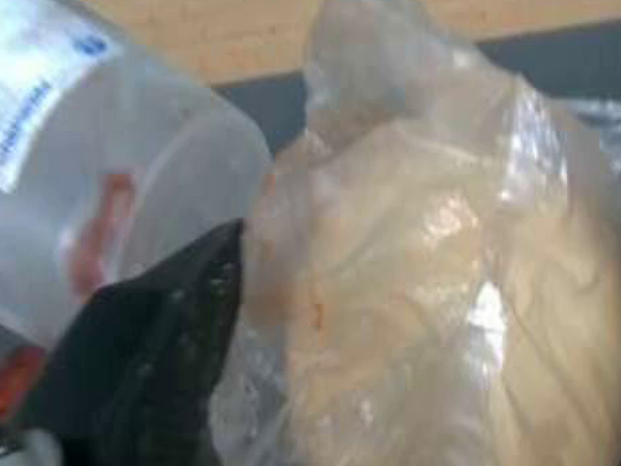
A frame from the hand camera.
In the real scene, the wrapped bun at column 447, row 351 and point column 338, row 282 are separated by 22mm, point to point.
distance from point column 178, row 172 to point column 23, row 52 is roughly 44mm
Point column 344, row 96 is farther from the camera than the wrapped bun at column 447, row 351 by 31mm.
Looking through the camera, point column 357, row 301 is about 116mm away.
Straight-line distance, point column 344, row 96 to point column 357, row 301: 39mm.
